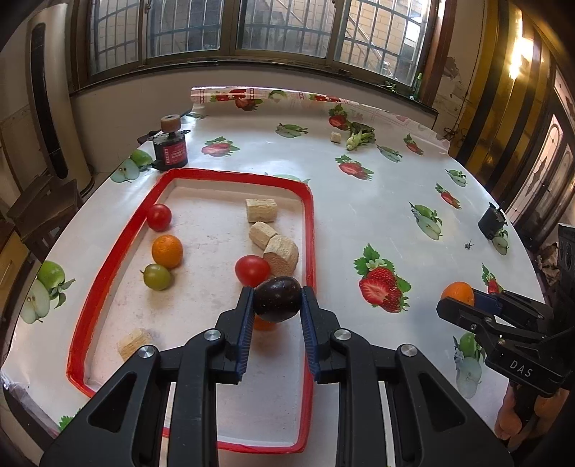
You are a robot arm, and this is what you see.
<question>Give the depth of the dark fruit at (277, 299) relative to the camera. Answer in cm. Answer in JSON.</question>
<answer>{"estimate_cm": 10.8}</answer>
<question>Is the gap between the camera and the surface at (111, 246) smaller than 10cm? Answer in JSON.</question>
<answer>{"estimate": false}</answer>
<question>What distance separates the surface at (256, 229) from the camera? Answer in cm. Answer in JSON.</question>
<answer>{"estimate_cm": 23.7}</answer>
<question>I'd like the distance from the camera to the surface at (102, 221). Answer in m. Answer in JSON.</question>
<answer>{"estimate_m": 0.240}</answer>
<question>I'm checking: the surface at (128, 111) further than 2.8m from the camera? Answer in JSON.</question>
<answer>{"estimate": false}</answer>
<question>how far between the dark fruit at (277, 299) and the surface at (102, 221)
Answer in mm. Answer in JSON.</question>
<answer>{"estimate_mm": 283}</answer>
